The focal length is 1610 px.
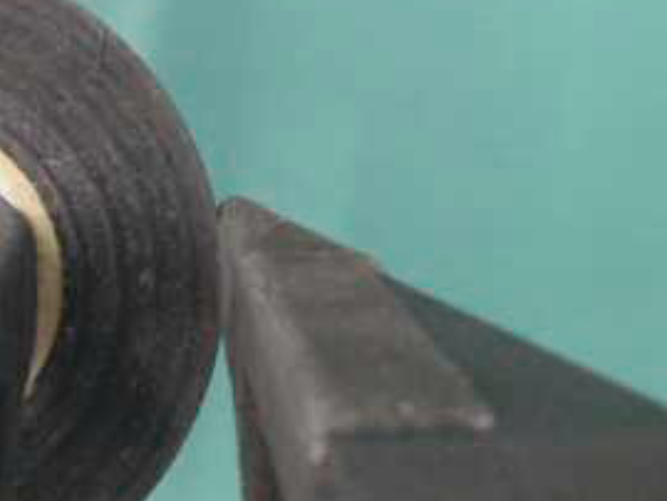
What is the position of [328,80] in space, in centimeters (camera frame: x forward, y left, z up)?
(25.1, 0.1, 2.6)

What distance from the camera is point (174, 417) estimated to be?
153mm

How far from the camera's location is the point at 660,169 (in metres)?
0.259

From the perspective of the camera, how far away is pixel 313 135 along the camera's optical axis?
0.819ft

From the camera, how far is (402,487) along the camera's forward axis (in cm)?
8.5

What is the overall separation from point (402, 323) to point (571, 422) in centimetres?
2.2

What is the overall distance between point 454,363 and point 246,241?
1.38 inches

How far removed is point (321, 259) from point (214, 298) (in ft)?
0.057

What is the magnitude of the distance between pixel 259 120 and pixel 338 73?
15 mm

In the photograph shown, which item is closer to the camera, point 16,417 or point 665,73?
point 16,417

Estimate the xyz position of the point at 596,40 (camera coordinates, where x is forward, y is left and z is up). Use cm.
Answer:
(25.9, -4.1, 3.3)

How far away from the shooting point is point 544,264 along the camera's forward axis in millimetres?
255

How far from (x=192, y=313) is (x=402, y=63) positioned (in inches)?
4.32

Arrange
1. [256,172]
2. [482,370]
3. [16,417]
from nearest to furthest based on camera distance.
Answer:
1. [482,370]
2. [16,417]
3. [256,172]

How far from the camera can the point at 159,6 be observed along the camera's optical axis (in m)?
0.247

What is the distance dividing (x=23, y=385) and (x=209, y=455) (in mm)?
101

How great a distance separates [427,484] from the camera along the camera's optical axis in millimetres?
85

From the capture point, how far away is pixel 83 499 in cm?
15.2

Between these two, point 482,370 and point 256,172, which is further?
point 256,172

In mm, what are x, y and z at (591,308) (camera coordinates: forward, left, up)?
(256, -40, -9)

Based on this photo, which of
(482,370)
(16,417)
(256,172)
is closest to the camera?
(482,370)

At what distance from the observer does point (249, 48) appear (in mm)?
249
